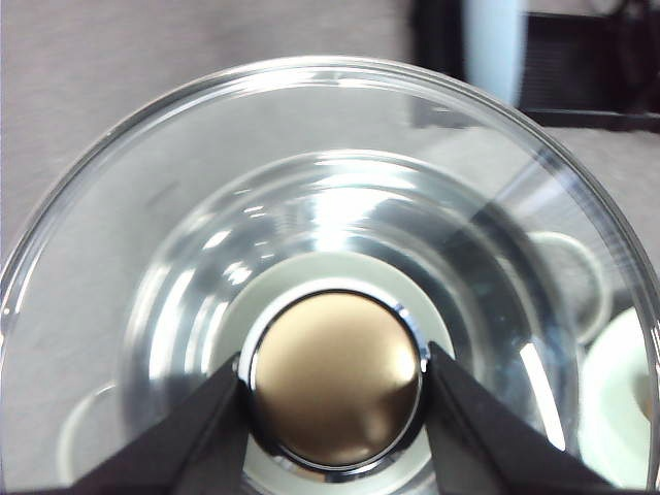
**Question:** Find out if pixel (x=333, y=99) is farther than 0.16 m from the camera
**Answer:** yep

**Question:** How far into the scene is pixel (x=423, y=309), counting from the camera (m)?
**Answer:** 0.119 m, roughly.

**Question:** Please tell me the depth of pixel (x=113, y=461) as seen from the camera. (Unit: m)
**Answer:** Maybe 0.072 m.

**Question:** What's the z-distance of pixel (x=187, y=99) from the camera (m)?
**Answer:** Estimated at 0.165 m.

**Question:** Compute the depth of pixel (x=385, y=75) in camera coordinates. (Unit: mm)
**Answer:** Around 172 mm.

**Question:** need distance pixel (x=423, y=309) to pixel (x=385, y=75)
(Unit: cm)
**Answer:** About 9.5 cm apart.

